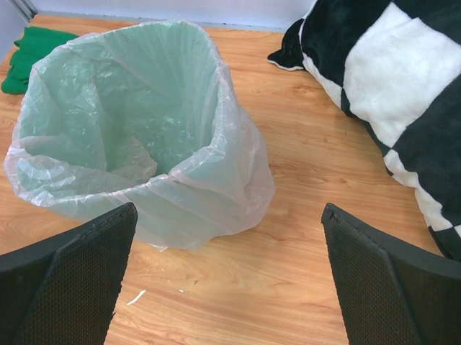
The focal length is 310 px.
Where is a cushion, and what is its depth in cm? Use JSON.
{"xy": [428, 66], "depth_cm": 35.6}
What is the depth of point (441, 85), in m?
0.34
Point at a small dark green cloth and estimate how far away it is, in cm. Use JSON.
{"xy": [40, 39], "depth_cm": 70.6}
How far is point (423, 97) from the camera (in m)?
0.36
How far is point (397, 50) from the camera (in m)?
0.39
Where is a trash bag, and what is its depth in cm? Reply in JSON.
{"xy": [136, 132], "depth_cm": 49.5}
